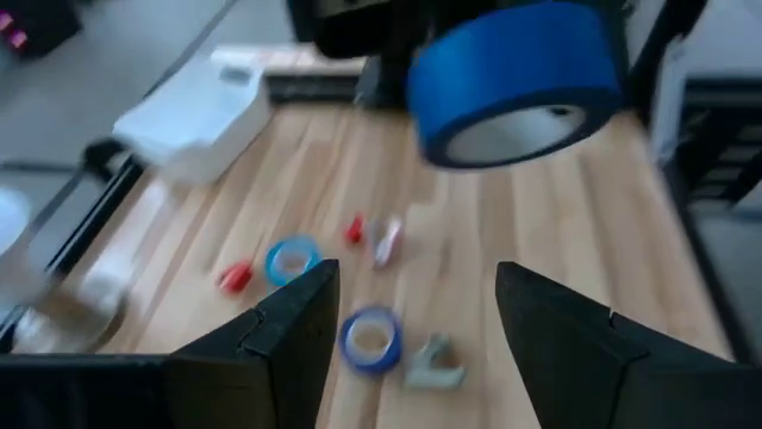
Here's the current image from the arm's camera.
<question>How far does the TCP still need to travel forward to reach the level of the light-blue tape roll located at (292, 259)? Measure in centimeters.</question>
<answer>30.9</answer>
<question>Quick sanity check: is the blue roll located at (514, 79) closer than 4 cm to the end effector tips? Reply YES or NO.</question>
<answer>NO</answer>
<question>How far should you strafe to line up with the light-blue tape roll located at (292, 259)? Measure in centimeters.</question>
<answer>11.7 left</answer>
